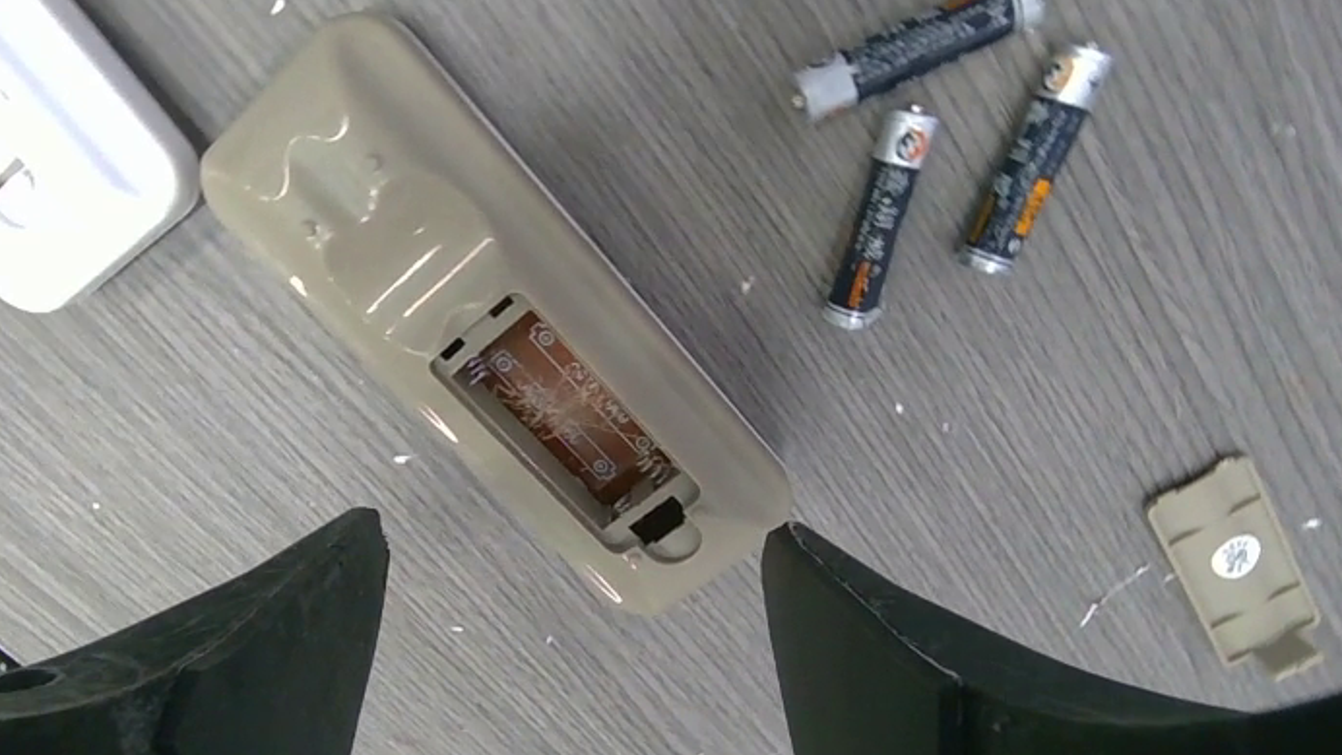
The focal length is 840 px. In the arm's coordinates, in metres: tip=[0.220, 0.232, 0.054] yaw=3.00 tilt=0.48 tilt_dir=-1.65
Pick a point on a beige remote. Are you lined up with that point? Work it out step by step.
Beige remote: at (489, 334)
Going straight down, the gripper lands at: (577, 466)
Gap right in the picture ≈ -0.017 m
Gap up in the picture ≈ 0.030 m
Picture right, in the arm's axes = (cos(yaw), sin(yaw)) = (cos(3.00), sin(3.00)) = (-0.990, 0.141)
Picture up, in the arm's axes = (-sin(yaw), cos(yaw)) = (-0.141, -0.990)
Move = gap right · picture right + gap up · picture up = -0.017 · (-0.990, 0.141) + 0.030 · (-0.141, -0.990) = (0.013, -0.032) m
Target = tip + move = (0.220, 0.232) + (0.013, -0.032) = (0.233, 0.200) m
Length of the move = √(0.013² + (-0.032)²) = 0.035 m
Lined up (within 0.02 m)? 0.035 ≥ 0.02, so no
